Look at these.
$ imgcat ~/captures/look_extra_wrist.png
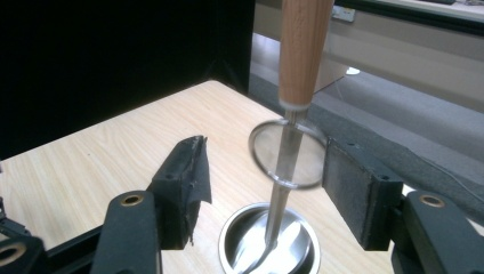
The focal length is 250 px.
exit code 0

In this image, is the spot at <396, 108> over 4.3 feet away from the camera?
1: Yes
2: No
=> 1
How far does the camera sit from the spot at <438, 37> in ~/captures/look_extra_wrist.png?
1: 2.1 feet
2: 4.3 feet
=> 2
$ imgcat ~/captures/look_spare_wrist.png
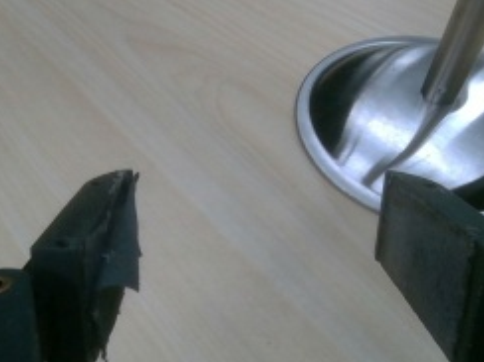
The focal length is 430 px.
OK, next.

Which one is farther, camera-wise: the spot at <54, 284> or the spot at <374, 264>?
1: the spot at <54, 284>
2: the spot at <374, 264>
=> 2
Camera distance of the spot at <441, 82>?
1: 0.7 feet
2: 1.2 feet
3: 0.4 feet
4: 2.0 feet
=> 1
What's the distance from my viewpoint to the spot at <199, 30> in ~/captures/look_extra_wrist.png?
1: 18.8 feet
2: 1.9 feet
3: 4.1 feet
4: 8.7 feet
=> 3
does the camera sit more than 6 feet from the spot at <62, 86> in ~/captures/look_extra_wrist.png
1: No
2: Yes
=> 1
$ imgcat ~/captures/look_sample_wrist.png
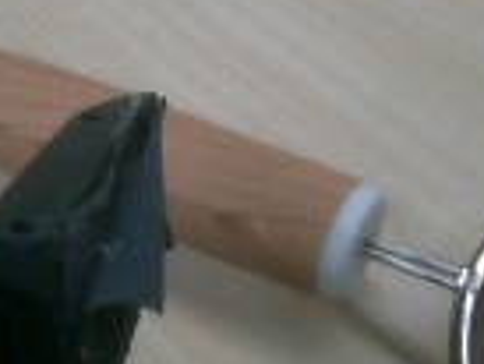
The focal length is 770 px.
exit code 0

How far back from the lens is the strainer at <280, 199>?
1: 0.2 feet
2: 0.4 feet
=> 2
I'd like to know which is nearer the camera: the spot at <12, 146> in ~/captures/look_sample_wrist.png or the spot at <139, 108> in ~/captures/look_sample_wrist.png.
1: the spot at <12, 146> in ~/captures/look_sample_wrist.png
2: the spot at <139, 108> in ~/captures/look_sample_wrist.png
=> 2
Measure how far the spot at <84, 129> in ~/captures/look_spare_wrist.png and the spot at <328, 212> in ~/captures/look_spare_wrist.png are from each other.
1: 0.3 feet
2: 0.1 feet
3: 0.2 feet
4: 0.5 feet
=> 4
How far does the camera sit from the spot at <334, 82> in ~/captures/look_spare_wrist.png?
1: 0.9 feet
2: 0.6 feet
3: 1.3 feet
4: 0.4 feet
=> 1
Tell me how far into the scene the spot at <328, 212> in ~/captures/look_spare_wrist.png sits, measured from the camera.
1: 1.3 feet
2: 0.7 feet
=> 2
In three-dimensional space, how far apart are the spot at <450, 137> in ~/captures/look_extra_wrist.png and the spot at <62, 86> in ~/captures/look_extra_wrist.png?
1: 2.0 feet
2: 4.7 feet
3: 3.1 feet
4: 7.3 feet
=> 4
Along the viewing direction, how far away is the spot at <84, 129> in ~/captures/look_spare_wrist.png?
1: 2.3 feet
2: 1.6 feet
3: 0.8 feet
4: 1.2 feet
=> 3
